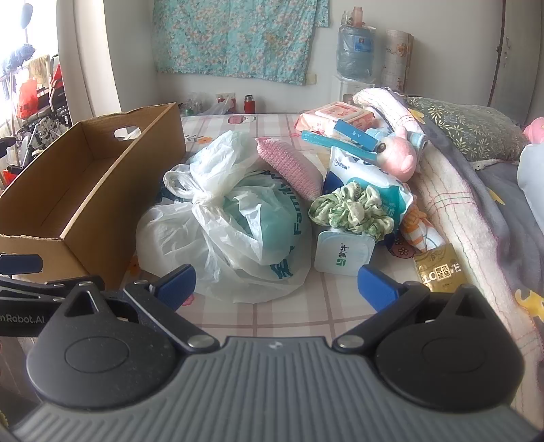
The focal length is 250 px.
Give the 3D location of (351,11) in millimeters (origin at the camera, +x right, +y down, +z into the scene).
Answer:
(530, -1422, 1330)

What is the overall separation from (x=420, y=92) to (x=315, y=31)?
918 millimetres

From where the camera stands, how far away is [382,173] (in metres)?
0.31

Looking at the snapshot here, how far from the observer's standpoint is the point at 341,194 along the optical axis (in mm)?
305

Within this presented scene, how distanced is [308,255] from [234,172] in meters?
0.14

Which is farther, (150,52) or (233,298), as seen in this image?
(150,52)

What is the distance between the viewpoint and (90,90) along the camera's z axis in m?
1.33

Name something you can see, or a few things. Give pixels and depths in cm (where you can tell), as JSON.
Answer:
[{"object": "pink plush toy", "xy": [398, 156], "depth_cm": 35.5}, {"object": "dark patterned pillow", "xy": [469, 129], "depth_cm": 45.1}, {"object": "gold packet", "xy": [439, 272], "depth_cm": 26.7}, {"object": "empty cardboard box", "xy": [85, 190]}, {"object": "knotted white plastic bag", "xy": [235, 221], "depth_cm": 27.3}, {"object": "green scrunchie", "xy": [350, 210], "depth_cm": 27.3}]

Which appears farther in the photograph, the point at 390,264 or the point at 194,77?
the point at 194,77

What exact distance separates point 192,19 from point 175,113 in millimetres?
1757

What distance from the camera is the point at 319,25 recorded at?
1.49 meters

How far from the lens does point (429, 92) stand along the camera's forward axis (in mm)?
1567

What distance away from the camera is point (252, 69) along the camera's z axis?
180.8 centimetres

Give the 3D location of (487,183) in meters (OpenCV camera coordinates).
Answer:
(0.436, -0.059, 0.391)

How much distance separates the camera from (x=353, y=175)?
0.33m

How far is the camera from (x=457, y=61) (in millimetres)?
1334

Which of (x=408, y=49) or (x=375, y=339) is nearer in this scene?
(x=375, y=339)

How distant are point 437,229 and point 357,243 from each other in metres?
0.15
